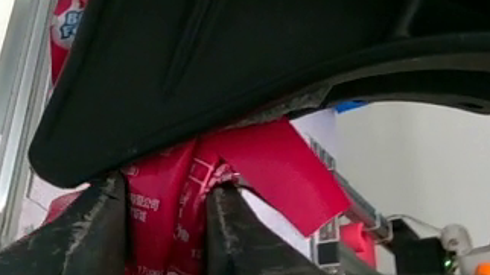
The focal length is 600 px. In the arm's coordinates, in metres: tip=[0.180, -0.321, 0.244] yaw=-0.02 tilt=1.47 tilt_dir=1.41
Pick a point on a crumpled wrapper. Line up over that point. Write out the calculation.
Crumpled wrapper: at (168, 221)
Going straight down, the gripper lands at: (164, 186)
Error right in the picture ≈ -0.014 m
Error up in the picture ≈ -0.015 m
Picture right, in the arm's axes = (cos(yaw), sin(yaw)) = (cos(-0.02), sin(-0.02)) = (1.000, -0.020)
Picture up, in the arm's axes = (-sin(yaw), cos(yaw)) = (0.020, 1.000)
Move = error right × picture right + error up × picture up = -0.014 × (1.000, -0.020) + (-0.015) × (0.020, 1.000) = (-0.014, -0.015) m
Goal = tip + move = (0.180, -0.321) + (-0.014, -0.015) = (0.166, -0.336) m
Length of the move = √((-0.014)² + (-0.015)²) = 0.021 m
Already lined up (within 0.02 m)? 0.021 ≥ 0.02, so no
